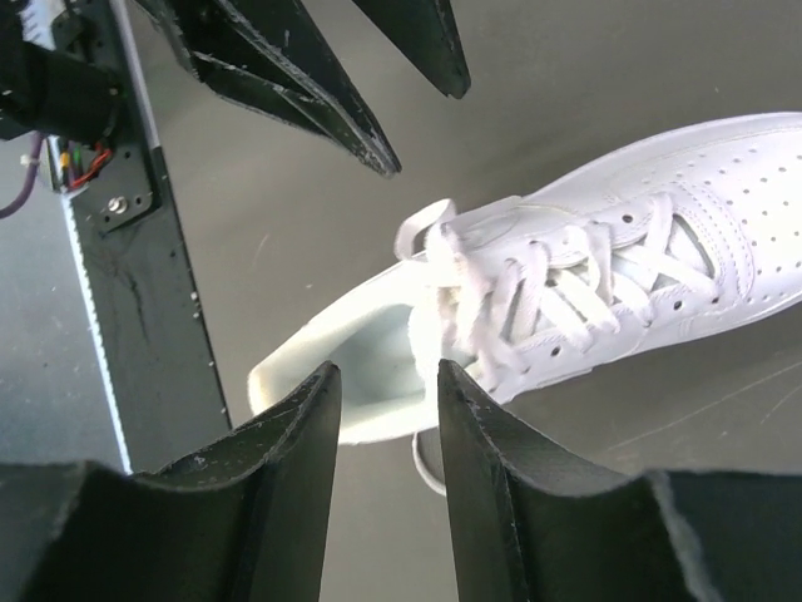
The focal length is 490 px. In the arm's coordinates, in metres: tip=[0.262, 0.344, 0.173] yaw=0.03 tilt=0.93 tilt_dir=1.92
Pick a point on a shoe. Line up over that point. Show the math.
Shoe: pixel (667, 243)
Where the gripper would land: (434, 356)
Gap right in the image ≈ 0.085 m
Gap up in the image ≈ 0.044 m
Image right, in the arm's axes = (cos(yaw), sin(yaw)) = (cos(0.03), sin(0.03)) = (1.000, 0.030)
Image up, in the arm's axes = (-sin(yaw), cos(yaw)) = (-0.030, 1.000)
Move = gap right * image right + gap up * image up = 0.085 * (1.000, 0.030) + 0.044 * (-0.030, 1.000) = (0.084, 0.047) m
Goal = tip + move = (0.262, 0.344) + (0.084, 0.047) = (0.346, 0.391) m
Length of the move = sqrt(0.084^2 + 0.047^2) = 0.096 m
Lined up already (within 0.02 m)? 0.096 >= 0.02, so no
